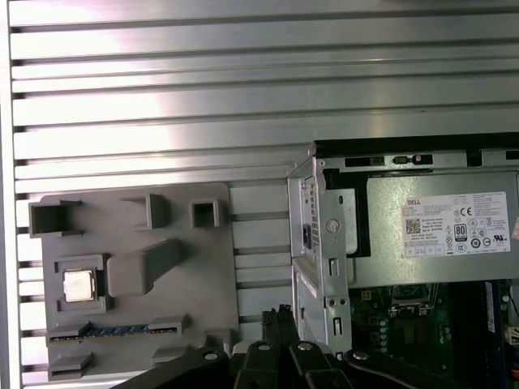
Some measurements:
Please work out how wide the small square silver-topped cpu is.
=> 3.4 centimetres
Compute the depth of the small square silver-topped cpu in camera coordinates.
=> 35.1 centimetres
